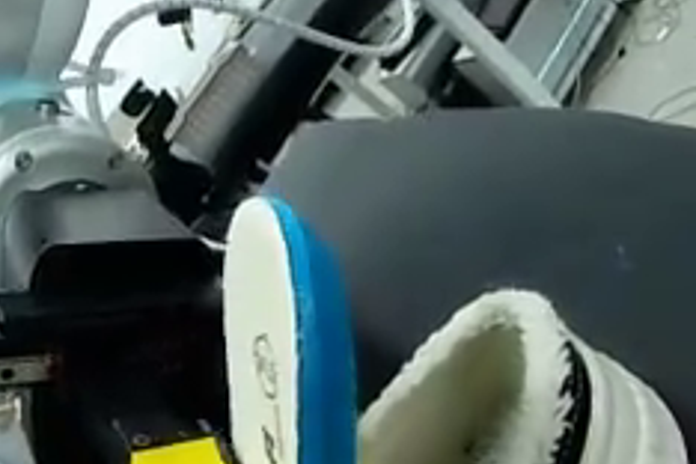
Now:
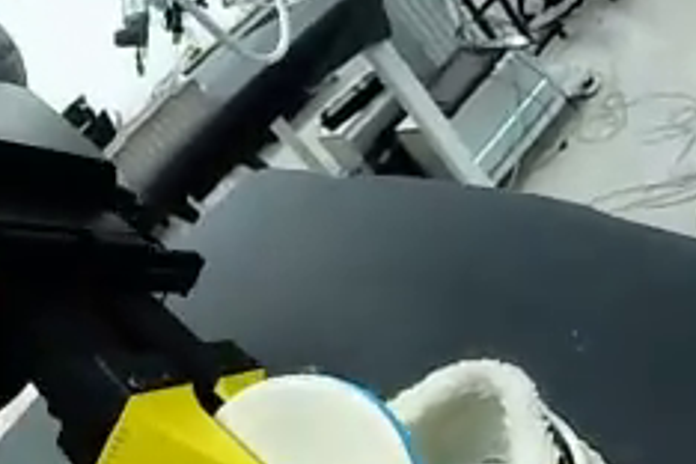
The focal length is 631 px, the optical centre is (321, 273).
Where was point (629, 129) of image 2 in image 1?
[684, 27]
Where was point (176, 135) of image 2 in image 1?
[234, 102]
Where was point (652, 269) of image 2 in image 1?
[695, 178]
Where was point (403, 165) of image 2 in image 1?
[467, 94]
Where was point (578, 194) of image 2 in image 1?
[640, 102]
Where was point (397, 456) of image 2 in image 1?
moved
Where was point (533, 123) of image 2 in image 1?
[588, 34]
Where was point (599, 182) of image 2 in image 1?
[662, 85]
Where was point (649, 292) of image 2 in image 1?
[694, 203]
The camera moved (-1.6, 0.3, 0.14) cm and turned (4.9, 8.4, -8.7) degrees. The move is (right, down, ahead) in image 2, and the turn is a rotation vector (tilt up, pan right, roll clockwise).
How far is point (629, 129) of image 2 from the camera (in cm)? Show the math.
In image 1: (684, 27)
Lens distortion: too large to triangulate
Depth by eye: about 154.4 cm
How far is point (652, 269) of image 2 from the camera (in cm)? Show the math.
In image 1: (695, 178)
Lens distortion: too large to triangulate
Depth by eye: about 19.4 cm
